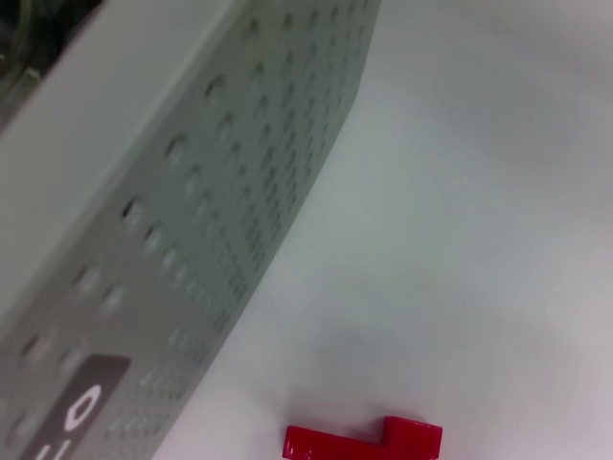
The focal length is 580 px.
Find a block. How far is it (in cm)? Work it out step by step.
Position in the image: (363, 444)
Opposite edges: (284, 437), (441, 437)
Apparent span = 441 - 284 = 157 px
Physical span: about 4.7 cm
Distance = focal length * physical span / apparent span = 580 * 4.7 / 157 = 17.4 cm
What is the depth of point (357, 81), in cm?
20.2
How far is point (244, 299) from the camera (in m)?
0.18
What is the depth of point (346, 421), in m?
0.19
